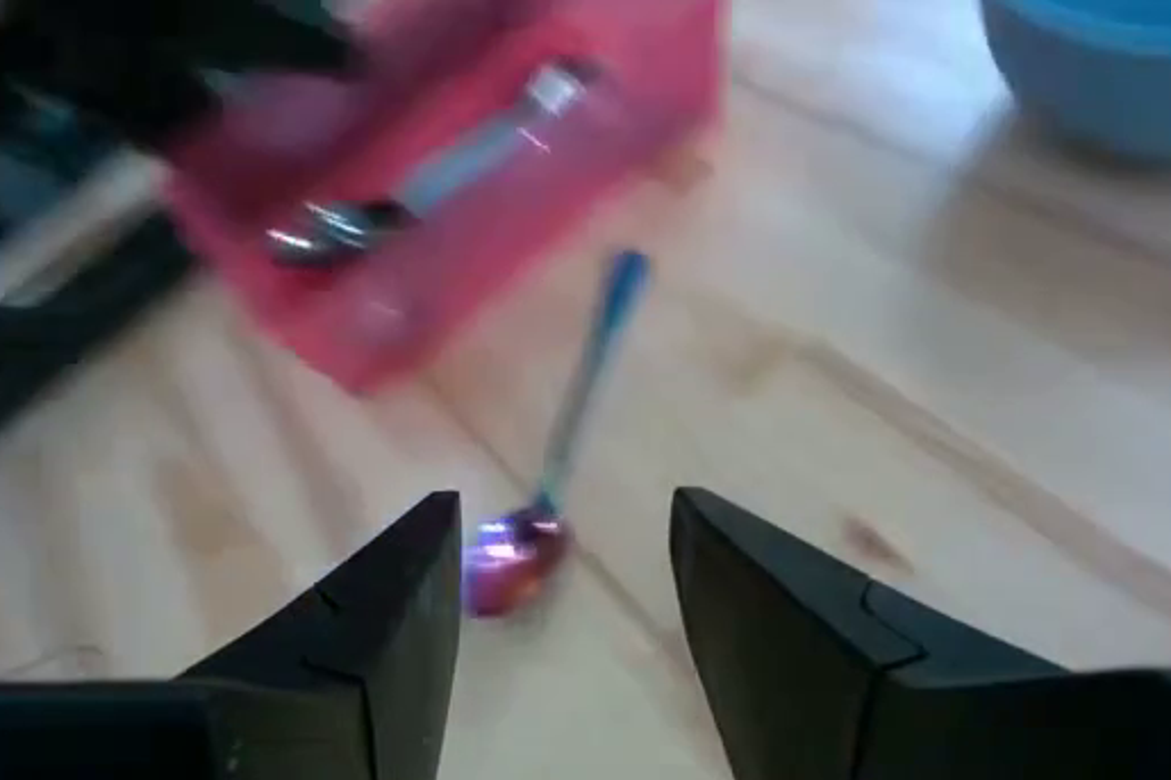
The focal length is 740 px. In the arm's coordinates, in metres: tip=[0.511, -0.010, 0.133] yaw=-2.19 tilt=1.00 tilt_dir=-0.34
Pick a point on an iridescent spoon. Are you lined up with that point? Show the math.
Iridescent spoon: pixel (517, 553)
Going straight down, the gripper lands at: (741, 710)
Offset right in the image ~ -0.066 m
Offset up in the image ~ 0.054 m
Image right, in the arm's axes = (cos(yaw), sin(yaw)) = (cos(-2.19), sin(-2.19)) = (-0.580, -0.814)
Image up, in the arm's axes = (-sin(yaw), cos(yaw)) = (0.814, -0.580)
Move = offset right * image right + offset up * image up = -0.066 * (-0.580, -0.814) + 0.054 * (0.814, -0.580) = (0.082, 0.022) m
Goal = tip + move = (0.511, -0.010) + (0.082, 0.022) = (0.593, 0.012) m
Length of the move = sqrt(0.082**2 + 0.022**2) = 0.085 m
Lined up (within 0.02 m)? 0.085 >= 0.02, so no
